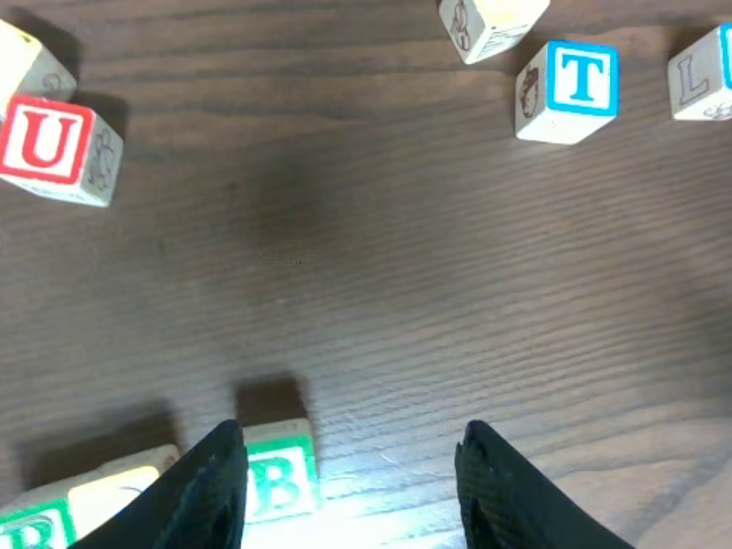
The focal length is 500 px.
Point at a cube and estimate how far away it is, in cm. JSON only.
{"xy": [566, 84], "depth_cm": 19.6}
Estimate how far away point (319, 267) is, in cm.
21.0
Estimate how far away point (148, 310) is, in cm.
20.1
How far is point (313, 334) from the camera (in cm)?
20.7
